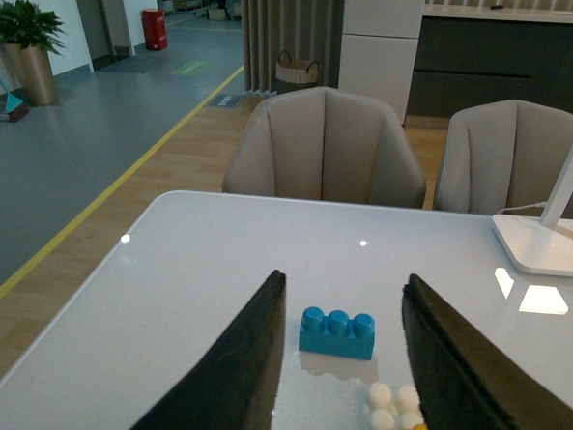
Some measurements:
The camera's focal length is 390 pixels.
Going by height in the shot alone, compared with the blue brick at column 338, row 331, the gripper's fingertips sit higher.
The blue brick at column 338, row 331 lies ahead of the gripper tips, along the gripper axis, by 25 centimeters.
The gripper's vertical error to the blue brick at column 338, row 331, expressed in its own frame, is 30 centimeters down.
